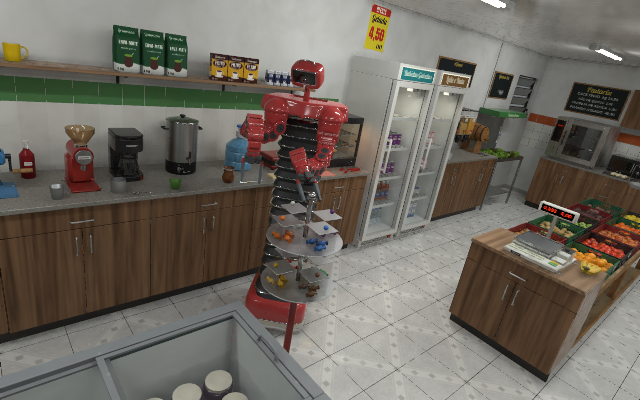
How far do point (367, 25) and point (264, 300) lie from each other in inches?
113.87

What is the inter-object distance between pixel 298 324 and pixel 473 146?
474.4 centimetres

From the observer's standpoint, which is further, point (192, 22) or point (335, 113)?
point (192, 22)

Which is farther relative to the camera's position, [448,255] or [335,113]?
[448,255]

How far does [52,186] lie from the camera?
2258 mm

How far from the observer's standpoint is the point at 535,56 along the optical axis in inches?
260.23

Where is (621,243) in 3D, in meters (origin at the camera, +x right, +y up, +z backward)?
(2.712, -0.391, -3.526)

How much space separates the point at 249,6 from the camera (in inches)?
122.75

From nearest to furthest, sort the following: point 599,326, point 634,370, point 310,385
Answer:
point 310,385, point 634,370, point 599,326

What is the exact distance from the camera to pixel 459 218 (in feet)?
18.792

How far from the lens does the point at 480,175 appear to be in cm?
573.6

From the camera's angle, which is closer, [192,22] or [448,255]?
[192,22]

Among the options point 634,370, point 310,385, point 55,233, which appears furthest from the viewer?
point 634,370

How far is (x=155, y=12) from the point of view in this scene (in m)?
2.707

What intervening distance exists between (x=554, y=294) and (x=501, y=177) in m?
5.412

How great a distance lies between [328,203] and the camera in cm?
369.8

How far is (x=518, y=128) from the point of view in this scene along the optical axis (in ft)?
23.753

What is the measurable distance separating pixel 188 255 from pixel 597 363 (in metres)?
3.301

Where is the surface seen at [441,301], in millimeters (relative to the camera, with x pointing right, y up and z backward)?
(1109, -927, -3578)

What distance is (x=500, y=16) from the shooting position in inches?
144.26

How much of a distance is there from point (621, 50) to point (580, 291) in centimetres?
362.3

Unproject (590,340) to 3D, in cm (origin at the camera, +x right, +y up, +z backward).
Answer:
(233.6, -121.4, -338.6)

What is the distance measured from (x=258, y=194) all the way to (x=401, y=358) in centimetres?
162.2
